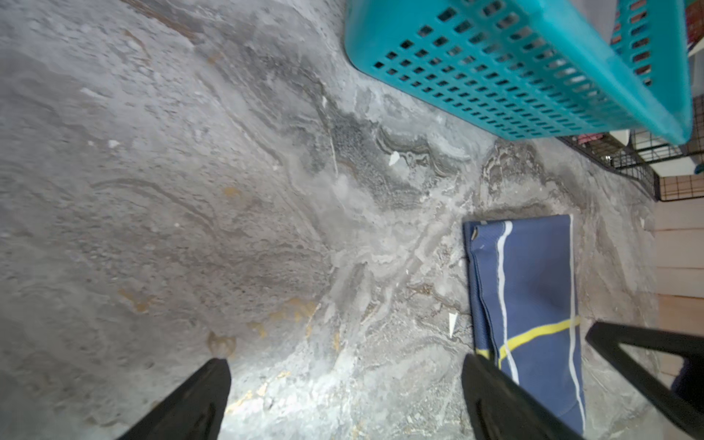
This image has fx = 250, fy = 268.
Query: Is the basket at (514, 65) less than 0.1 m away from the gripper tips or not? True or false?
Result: false
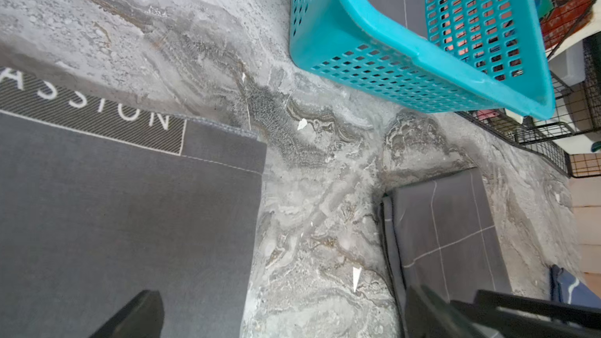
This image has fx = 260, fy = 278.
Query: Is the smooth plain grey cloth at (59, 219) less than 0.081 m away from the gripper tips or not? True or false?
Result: false
